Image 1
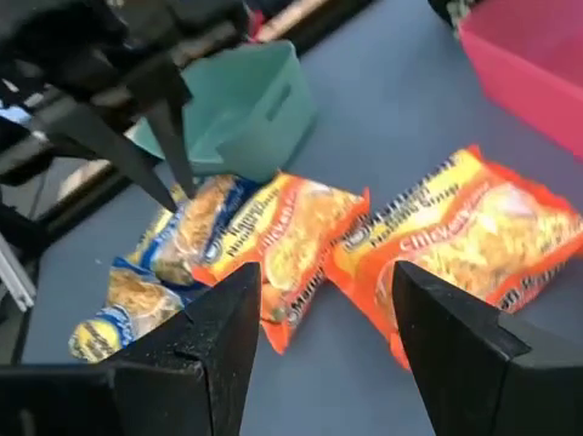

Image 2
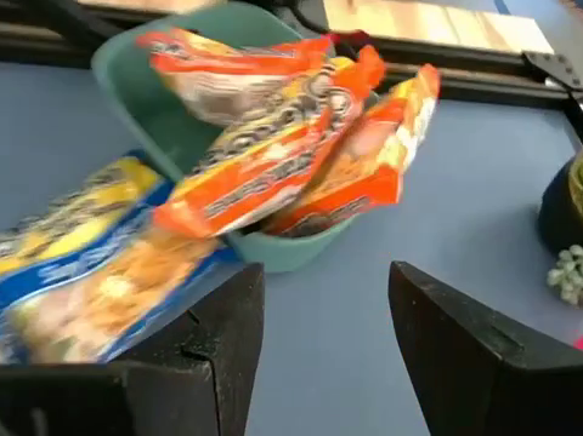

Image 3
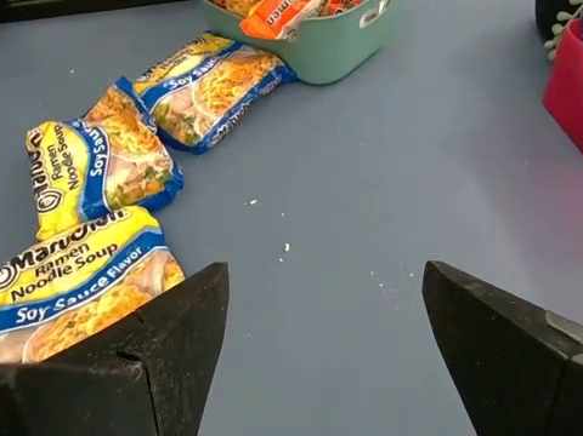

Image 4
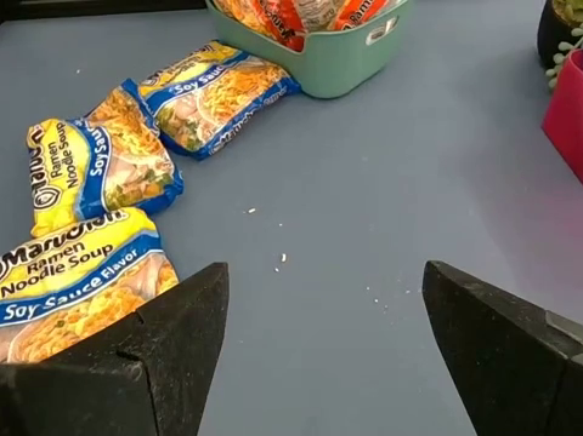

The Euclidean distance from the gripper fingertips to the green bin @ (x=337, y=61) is 284 mm.
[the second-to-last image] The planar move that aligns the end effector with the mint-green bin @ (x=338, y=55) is 23 mm right and 67 mm up.
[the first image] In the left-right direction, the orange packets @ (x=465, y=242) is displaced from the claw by 83 mm right.
